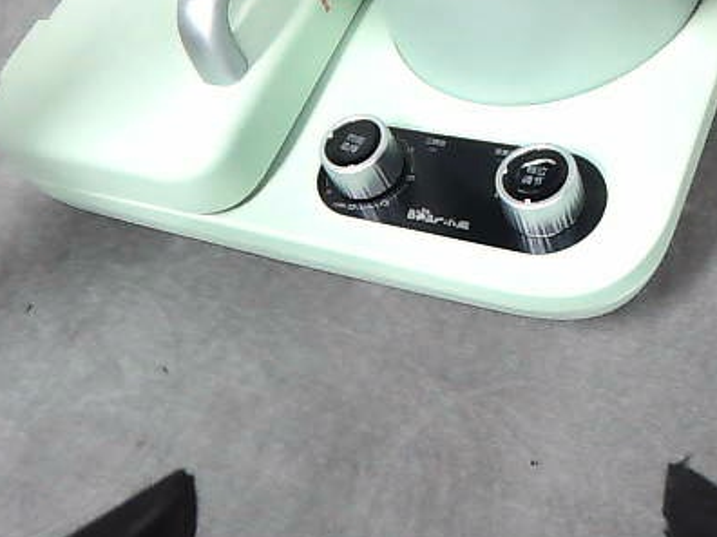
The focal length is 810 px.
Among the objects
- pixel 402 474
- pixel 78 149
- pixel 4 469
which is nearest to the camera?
pixel 402 474

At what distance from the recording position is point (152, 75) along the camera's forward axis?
0.412m

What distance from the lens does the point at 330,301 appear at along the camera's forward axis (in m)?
0.417

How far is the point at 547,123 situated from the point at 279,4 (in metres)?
0.141

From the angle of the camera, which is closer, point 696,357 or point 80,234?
point 696,357

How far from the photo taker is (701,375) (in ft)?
1.078

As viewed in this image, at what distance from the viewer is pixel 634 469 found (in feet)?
1.047

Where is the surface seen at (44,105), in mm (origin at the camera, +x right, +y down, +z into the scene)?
(-157, -82, 431)

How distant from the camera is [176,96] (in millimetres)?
398

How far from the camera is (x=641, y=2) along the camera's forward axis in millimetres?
324

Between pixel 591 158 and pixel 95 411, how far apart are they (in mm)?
280

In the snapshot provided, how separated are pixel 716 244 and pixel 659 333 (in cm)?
5.0

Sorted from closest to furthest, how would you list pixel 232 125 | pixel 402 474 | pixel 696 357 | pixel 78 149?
pixel 696 357, pixel 402 474, pixel 232 125, pixel 78 149

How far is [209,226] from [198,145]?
4.4cm

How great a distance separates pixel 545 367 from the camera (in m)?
0.355

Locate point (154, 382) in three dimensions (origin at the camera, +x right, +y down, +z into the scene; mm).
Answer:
(-104, 59, 430)

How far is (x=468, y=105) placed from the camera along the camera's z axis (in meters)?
0.375

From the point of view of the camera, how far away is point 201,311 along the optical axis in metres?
0.444

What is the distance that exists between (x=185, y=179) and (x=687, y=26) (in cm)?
23.3

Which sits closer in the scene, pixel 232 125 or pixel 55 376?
pixel 232 125

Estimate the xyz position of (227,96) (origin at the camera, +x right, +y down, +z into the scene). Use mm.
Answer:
(-60, -79, 385)

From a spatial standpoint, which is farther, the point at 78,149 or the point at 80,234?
the point at 80,234

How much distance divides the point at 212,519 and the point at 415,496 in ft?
0.319
